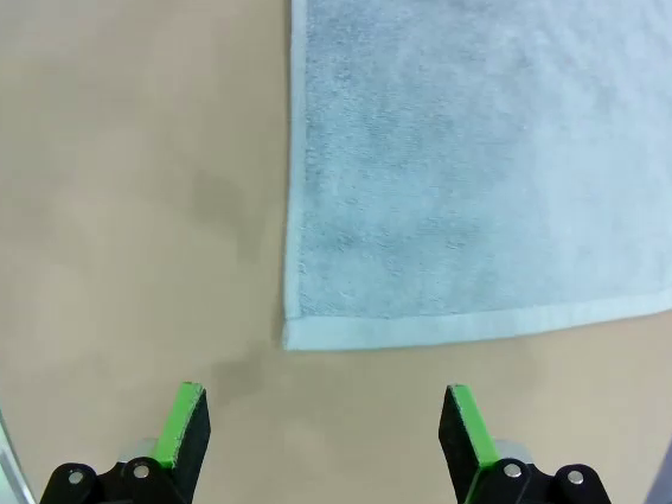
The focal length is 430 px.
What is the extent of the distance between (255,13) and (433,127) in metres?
0.10

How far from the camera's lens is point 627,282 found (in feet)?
0.87

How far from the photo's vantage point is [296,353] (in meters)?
0.21

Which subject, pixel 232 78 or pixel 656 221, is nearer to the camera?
pixel 232 78

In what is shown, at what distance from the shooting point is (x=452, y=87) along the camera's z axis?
20.7 centimetres

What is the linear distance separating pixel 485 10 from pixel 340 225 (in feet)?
0.48

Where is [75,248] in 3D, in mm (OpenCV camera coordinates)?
(-123, -3, 177)

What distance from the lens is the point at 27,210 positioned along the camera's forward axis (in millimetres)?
167

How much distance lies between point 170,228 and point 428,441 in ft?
0.64

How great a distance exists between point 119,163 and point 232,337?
10.0cm

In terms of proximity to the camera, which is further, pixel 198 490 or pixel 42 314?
pixel 198 490

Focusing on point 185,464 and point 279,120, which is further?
point 279,120

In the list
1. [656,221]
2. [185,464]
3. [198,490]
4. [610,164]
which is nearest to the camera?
[185,464]

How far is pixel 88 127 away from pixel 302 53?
105mm

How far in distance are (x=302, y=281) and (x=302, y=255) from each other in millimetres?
13

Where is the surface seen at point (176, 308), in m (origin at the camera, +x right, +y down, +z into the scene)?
(-0.076, 0.027, 0.194)

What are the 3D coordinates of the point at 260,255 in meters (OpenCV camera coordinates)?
(-0.036, 0.002, 0.200)

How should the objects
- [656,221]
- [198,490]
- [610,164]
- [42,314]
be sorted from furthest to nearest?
[656,221] > [610,164] > [198,490] > [42,314]

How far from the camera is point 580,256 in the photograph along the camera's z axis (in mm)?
247

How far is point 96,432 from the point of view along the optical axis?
0.19m

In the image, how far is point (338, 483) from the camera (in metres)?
0.23

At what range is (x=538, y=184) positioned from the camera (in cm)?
22.9

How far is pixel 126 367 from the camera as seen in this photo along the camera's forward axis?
192 millimetres
